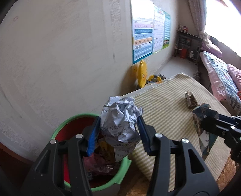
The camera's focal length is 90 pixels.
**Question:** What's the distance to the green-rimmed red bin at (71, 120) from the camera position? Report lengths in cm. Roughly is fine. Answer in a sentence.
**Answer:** The green-rimmed red bin at (71, 120) lies at roughly 27 centimetres from the camera.

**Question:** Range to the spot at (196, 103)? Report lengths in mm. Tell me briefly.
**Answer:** The spot at (196, 103) is at a depth of 290 millimetres.

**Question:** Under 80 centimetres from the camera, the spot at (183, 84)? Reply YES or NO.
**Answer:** YES.

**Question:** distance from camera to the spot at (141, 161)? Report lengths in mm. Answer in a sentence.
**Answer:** From where the picture was taken, the spot at (141, 161) is about 195 millimetres away.

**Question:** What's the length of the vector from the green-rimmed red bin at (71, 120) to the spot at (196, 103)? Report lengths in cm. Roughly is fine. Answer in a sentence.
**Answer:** As the crow flies, the green-rimmed red bin at (71, 120) to the spot at (196, 103) is 49 centimetres.

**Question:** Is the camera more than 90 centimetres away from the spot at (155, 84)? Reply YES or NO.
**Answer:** NO.

